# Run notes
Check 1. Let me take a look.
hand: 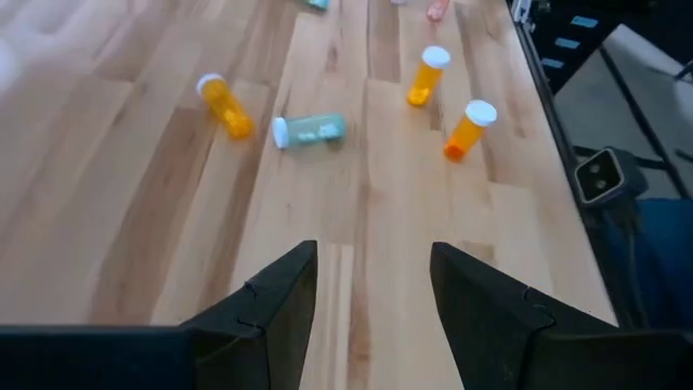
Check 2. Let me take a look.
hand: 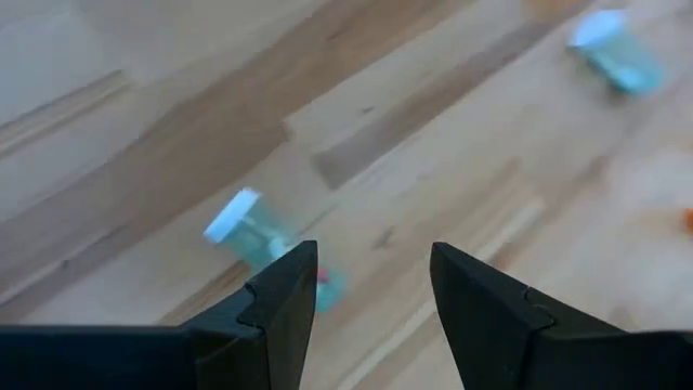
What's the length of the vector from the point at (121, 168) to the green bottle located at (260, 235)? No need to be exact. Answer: 71 mm
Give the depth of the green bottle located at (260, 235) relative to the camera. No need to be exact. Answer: 179 mm
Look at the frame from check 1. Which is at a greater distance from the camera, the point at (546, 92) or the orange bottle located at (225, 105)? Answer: the point at (546, 92)
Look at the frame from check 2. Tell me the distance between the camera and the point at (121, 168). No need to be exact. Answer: 162 mm
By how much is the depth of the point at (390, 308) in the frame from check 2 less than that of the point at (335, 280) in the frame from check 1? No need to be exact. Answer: 75 mm
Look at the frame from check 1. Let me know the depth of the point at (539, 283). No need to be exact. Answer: 306 mm
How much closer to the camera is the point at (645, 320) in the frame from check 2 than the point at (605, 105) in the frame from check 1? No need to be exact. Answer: 1845 mm
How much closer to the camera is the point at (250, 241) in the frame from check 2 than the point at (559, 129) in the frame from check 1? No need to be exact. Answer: 239 mm
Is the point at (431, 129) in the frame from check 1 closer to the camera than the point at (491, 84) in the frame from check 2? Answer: no
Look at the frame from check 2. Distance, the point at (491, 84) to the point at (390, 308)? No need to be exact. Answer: 153 mm
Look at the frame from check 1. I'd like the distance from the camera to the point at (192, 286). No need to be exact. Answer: 253 mm
